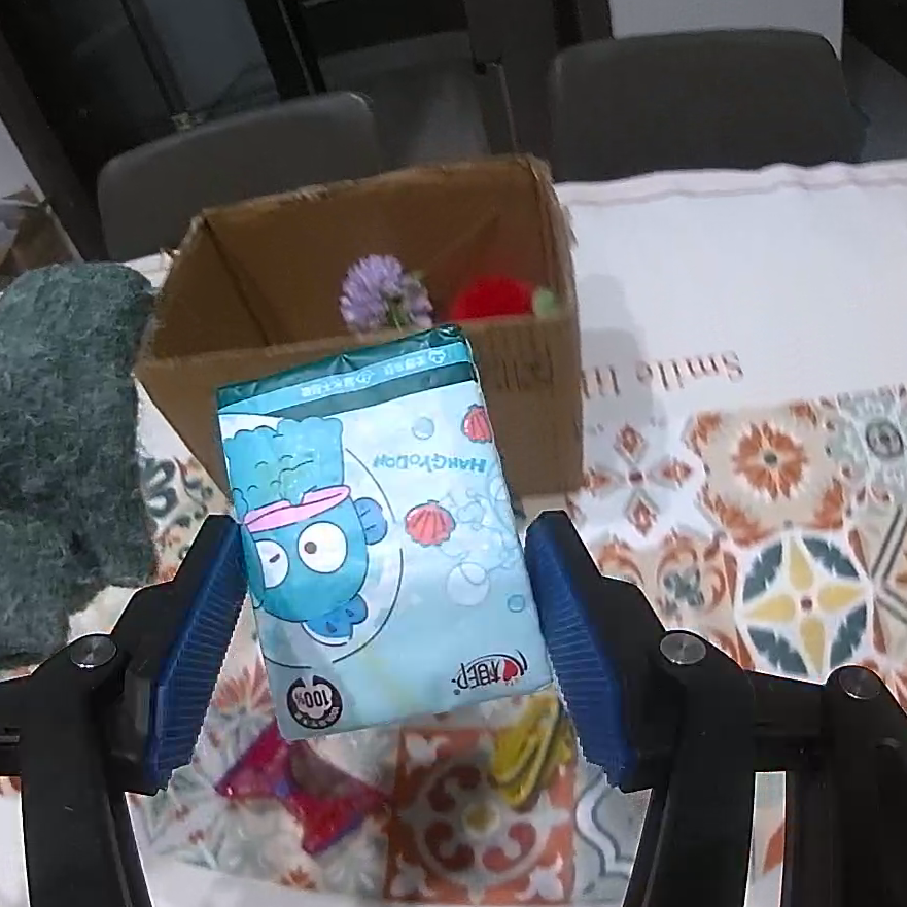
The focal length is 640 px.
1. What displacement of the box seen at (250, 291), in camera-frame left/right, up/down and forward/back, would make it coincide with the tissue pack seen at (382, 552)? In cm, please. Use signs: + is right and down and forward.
[+9.8, +8.5, -35.7]
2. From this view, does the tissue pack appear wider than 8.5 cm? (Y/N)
N
